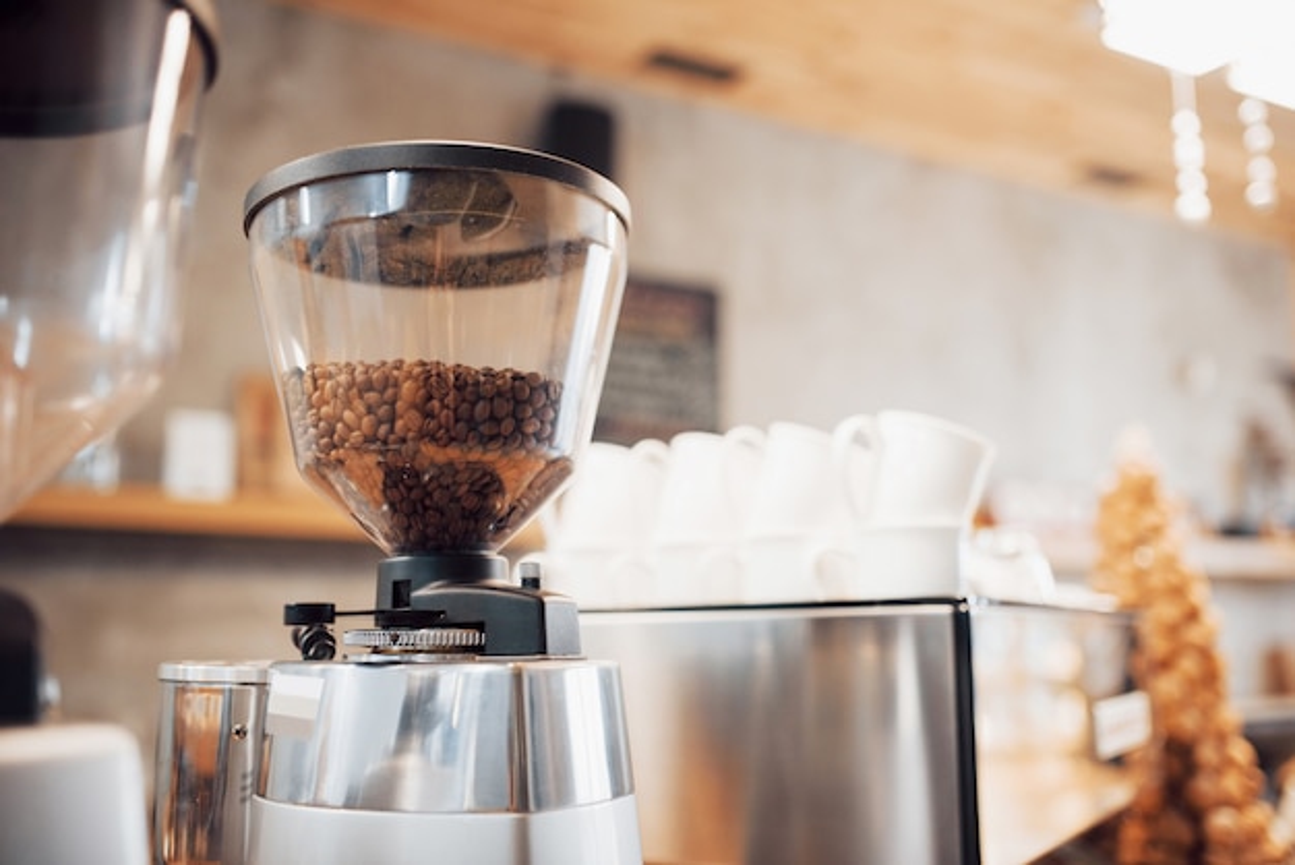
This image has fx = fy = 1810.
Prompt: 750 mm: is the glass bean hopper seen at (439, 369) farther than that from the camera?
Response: Yes.

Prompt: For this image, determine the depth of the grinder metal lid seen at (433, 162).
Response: 951 mm.

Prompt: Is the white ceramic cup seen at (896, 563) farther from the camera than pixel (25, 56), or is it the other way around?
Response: The white ceramic cup seen at (896, 563).

